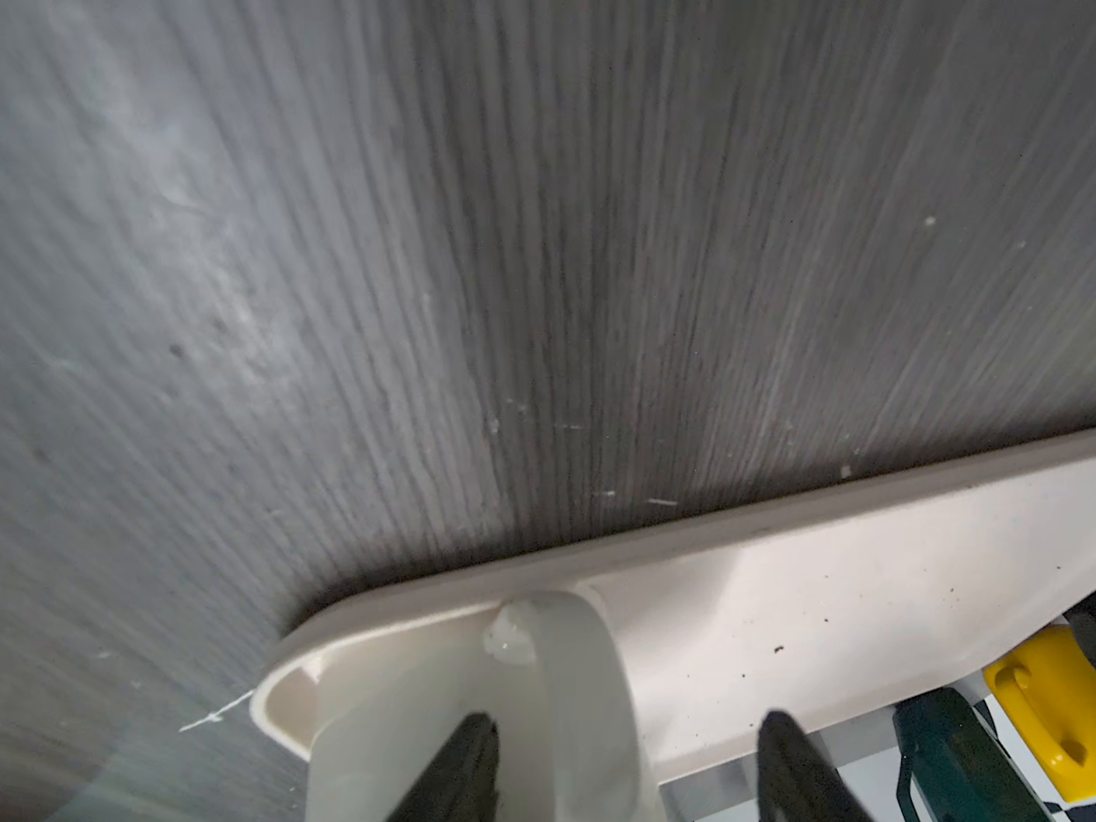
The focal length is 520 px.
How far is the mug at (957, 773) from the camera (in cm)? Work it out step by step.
True size ~ 9.6 cm
Opposite edges: (897, 799), (1006, 754)
Size in pixels = sqrt((1006 - 897)**2 + (799 - 754)**2) = 118 px
Depth = focal length * true size / size in pixels = 520 * 9.6 / 118 = 42.3 cm
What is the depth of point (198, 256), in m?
0.066
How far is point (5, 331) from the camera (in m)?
0.066
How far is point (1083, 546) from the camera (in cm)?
27.4
